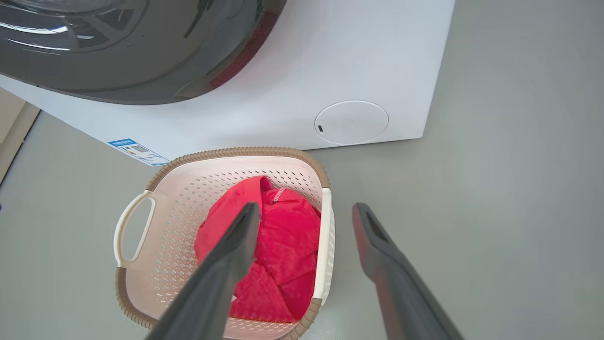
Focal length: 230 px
distance camera the spot at x=267, y=313
a) 30 centimeters
b) 124 centimeters
c) 14 centimeters
d) 61 centimeters

a) 30 centimeters

